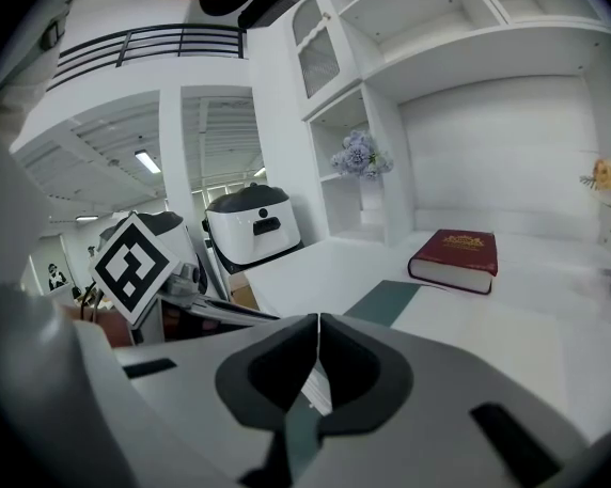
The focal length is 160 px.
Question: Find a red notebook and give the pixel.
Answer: (455, 261)

